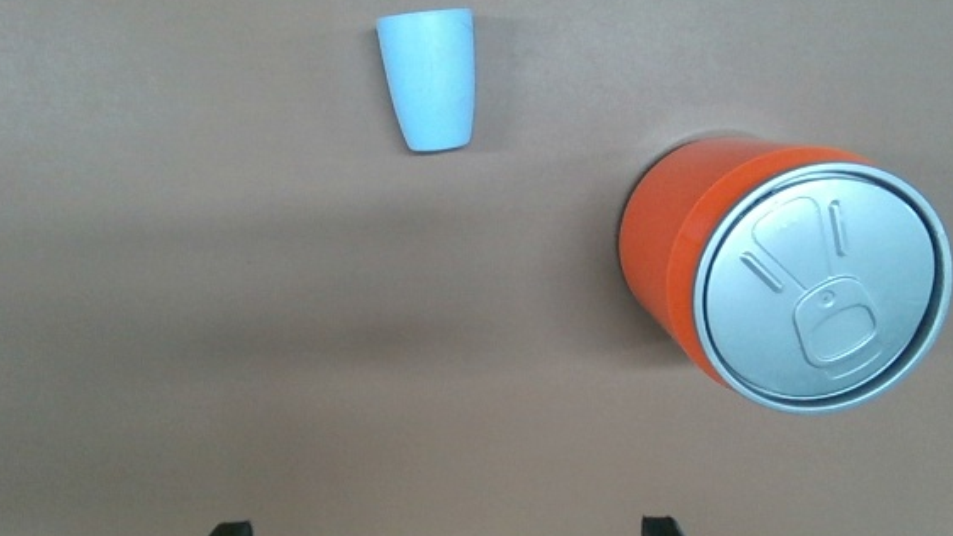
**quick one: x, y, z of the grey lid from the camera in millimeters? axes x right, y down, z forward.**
(208, -10, 409)

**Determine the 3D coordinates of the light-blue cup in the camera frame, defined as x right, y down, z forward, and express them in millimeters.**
(-51, -187, 507)

